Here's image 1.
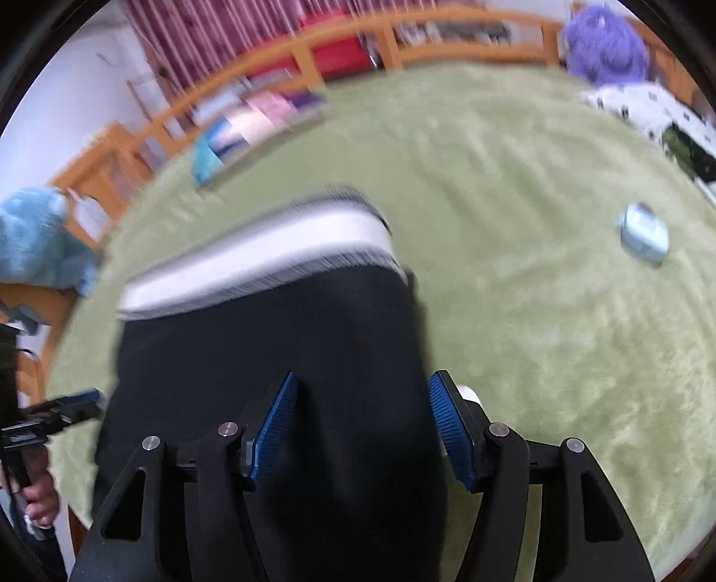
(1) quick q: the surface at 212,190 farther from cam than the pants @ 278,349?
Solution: yes
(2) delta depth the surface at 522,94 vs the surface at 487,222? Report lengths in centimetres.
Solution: 20.2 centimeters
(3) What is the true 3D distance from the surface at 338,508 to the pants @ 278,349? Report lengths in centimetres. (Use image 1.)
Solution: 8.7 centimeters
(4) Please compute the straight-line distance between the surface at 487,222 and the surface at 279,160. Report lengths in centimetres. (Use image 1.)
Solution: 39.8 centimeters
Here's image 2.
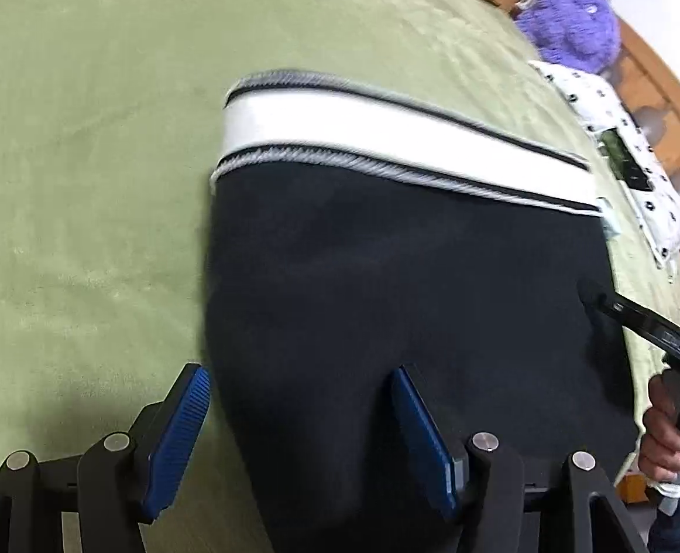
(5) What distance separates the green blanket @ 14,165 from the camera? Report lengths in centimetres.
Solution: 14.0 centimeters
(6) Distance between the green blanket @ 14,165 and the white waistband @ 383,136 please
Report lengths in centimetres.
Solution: 21.3 centimeters
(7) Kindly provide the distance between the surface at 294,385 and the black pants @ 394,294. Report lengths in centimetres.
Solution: 5.5 centimeters
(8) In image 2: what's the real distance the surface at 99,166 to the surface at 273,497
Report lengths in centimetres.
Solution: 19.2 centimeters
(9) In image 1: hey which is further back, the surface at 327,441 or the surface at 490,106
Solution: the surface at 490,106
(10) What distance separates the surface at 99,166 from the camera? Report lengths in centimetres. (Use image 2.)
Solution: 16.6 centimeters
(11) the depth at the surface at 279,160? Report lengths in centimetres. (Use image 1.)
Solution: 44.9 centimeters
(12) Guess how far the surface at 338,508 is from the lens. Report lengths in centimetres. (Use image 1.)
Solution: 9.5 centimeters
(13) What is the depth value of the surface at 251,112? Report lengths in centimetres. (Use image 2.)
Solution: 14.4 centimeters
